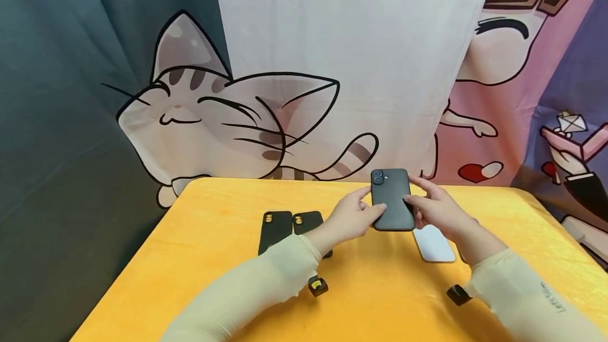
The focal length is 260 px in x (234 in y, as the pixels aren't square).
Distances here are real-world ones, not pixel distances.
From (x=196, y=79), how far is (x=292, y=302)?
0.594m

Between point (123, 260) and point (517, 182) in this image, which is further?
point (517, 182)

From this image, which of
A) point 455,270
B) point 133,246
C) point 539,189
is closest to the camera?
point 455,270

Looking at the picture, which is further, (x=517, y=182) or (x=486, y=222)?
(x=517, y=182)

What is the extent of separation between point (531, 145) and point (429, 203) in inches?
16.67

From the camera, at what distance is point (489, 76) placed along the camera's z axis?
555mm

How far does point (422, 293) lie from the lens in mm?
494

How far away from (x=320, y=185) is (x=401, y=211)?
0.344 m

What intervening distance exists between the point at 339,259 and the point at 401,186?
0.720 ft

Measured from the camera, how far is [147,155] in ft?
2.095

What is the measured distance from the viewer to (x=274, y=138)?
73.5cm

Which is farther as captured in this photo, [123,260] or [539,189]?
[539,189]

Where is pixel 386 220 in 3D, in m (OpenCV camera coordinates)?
(0.150, 0.099, 0.472)

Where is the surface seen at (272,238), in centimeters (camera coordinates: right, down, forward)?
(-7.4, 17.6, 62.3)

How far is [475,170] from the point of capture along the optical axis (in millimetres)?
732

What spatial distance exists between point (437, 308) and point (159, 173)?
705 mm

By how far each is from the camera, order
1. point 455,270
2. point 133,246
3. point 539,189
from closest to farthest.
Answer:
point 455,270, point 133,246, point 539,189

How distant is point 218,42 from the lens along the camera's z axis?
577 mm

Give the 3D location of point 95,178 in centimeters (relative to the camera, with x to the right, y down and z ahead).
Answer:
(-40.1, 1.5, 52.1)

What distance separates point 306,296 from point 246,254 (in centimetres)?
16.5

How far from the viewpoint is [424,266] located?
1.785 ft

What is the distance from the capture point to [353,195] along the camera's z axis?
0.493 meters

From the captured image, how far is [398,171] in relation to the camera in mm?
535
